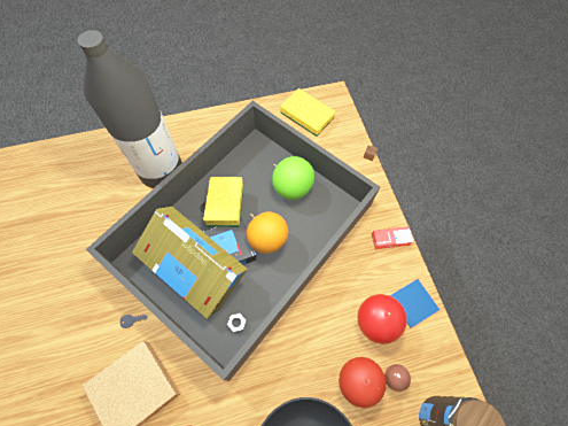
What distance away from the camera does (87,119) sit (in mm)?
1660

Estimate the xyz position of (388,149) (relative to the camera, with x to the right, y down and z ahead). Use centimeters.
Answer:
(45.2, -27.3, 161.7)

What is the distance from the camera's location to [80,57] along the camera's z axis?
1813mm

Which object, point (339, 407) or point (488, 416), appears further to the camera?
point (339, 407)

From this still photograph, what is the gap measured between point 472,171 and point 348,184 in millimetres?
1109

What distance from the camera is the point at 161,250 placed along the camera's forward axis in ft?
2.003

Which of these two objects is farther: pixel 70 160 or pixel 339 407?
pixel 70 160

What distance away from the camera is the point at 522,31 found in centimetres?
194.0

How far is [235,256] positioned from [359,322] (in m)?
0.230

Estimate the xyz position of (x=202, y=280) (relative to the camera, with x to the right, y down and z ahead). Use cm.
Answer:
(-12.8, 10.6, 59.2)

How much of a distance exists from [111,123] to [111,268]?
0.221m

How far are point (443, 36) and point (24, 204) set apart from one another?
6.527 ft

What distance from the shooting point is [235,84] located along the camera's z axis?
5.771 ft

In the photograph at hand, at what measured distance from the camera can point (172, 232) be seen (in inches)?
23.61

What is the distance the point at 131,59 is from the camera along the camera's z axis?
5.956ft

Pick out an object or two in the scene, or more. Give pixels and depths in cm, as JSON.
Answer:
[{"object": "box", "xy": [391, 238], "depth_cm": 67.6}, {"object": "tile", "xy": [415, 302], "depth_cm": 64.4}]

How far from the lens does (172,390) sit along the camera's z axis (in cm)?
55.7

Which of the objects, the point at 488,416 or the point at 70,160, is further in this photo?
the point at 70,160
